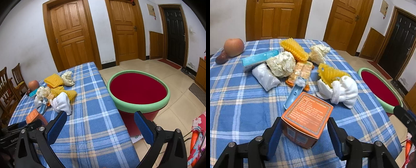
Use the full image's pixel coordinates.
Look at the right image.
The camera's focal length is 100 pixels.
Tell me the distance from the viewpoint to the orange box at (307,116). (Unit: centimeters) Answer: 9.8 cm
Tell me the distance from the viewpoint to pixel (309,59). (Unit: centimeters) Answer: 28.8 cm
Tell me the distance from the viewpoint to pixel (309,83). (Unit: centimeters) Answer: 22.1 cm
